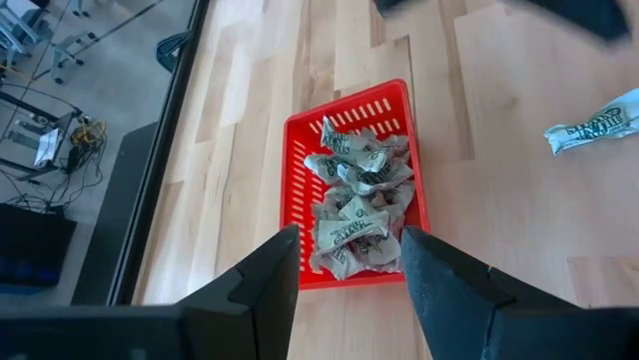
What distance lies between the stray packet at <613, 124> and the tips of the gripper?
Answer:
21.7 cm
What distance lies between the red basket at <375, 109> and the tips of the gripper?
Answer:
18.9 cm
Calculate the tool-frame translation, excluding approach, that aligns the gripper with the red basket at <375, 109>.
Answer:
right: 3.5 cm, up: 2.0 cm
